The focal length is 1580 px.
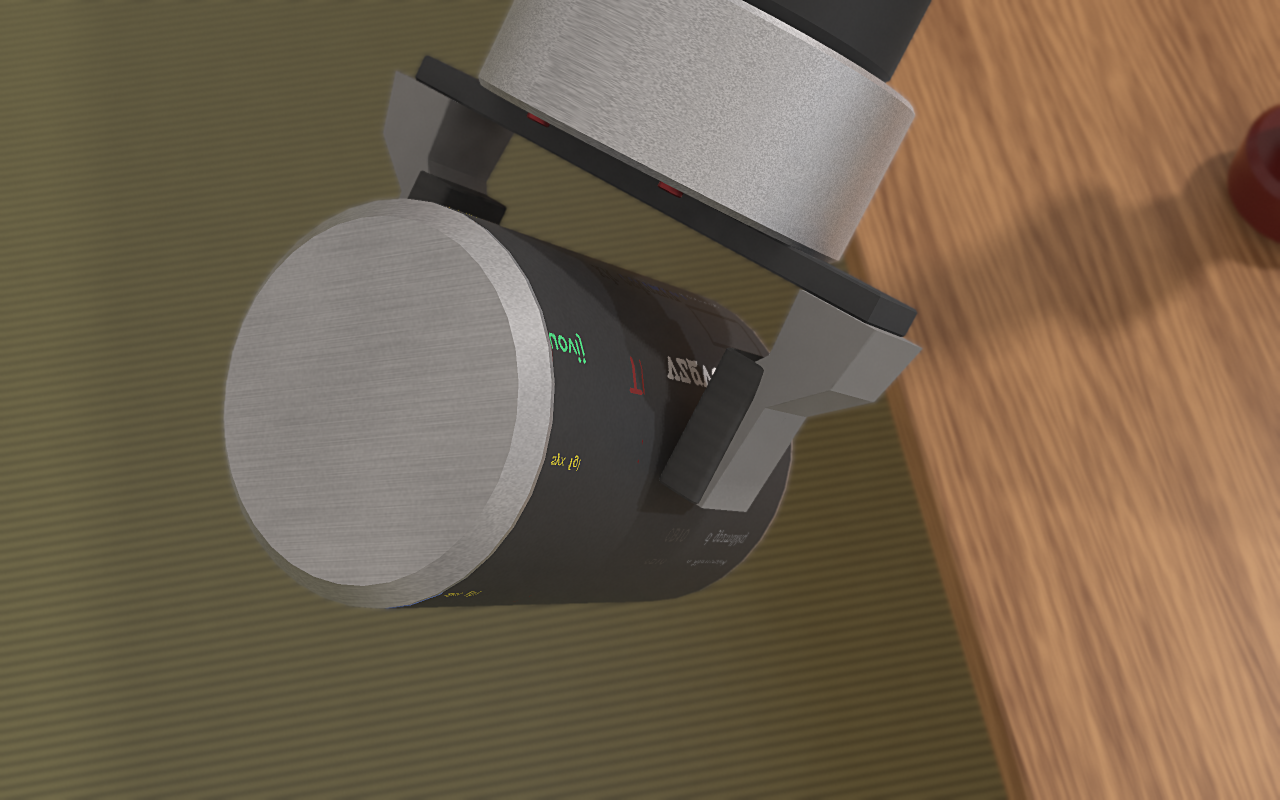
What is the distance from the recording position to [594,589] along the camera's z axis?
31.8 cm

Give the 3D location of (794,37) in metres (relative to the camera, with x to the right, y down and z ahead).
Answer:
(0.027, -0.063, 0.277)

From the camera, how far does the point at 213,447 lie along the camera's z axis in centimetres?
147.0

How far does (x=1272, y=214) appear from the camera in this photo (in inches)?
29.43

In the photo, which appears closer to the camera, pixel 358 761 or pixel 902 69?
pixel 902 69

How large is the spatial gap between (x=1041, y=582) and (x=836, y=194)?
0.42 m

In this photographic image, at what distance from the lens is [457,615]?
139.0cm

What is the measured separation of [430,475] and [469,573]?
1.8cm

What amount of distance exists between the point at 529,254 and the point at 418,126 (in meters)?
0.07

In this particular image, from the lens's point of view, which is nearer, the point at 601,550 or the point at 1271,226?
the point at 601,550

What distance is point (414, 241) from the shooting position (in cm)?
27.9

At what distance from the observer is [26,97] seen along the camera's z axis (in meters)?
1.67

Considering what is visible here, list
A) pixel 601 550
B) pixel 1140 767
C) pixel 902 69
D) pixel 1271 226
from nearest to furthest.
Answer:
pixel 601 550 < pixel 1140 767 < pixel 1271 226 < pixel 902 69

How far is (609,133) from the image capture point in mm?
280

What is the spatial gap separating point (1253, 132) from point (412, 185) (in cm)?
54.6

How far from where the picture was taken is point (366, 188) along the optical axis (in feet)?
5.31

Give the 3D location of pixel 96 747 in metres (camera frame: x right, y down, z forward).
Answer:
(-0.457, 0.292, 1.330)

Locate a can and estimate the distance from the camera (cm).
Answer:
[476, 419], 26.8 cm
